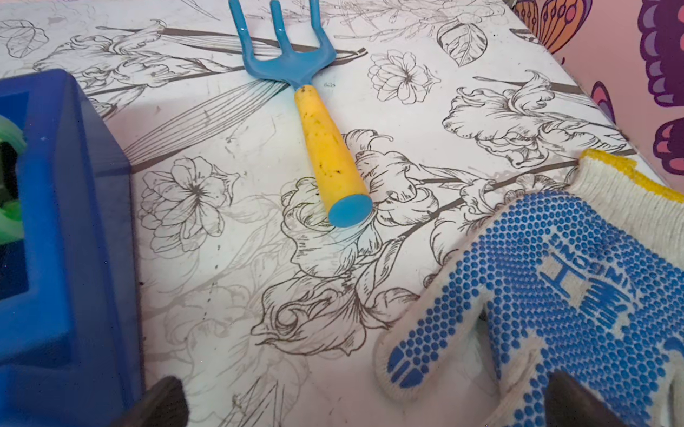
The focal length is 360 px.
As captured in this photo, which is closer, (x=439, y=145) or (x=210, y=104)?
(x=439, y=145)

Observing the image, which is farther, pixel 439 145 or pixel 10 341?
pixel 439 145

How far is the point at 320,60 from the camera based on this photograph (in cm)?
27.7

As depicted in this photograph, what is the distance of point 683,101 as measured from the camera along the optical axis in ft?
0.816

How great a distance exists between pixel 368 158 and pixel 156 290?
0.136m

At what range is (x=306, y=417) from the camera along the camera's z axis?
157 mm

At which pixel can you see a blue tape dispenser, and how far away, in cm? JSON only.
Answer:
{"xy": [4, 230], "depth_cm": 14.1}

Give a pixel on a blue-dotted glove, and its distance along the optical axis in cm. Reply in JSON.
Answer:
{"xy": [613, 319], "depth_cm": 16.9}

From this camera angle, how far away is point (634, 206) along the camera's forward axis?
0.196 metres

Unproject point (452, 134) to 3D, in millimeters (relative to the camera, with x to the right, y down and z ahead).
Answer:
(77, -51, 245)

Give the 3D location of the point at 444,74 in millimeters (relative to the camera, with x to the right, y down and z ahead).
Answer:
(82, -104, 282)

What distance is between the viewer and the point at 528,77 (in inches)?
11.01

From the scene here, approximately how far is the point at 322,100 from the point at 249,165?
0.241ft

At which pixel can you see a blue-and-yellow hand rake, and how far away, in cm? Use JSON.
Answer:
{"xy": [313, 117], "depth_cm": 22.6}

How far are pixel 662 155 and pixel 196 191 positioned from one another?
34.6 centimetres

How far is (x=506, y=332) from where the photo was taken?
0.161 m

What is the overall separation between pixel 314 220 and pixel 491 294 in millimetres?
100

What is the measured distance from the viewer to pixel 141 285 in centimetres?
18.9

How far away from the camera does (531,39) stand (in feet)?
1.018

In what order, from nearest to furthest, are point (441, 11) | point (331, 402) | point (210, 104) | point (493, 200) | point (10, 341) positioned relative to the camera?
point (10, 341)
point (331, 402)
point (493, 200)
point (210, 104)
point (441, 11)
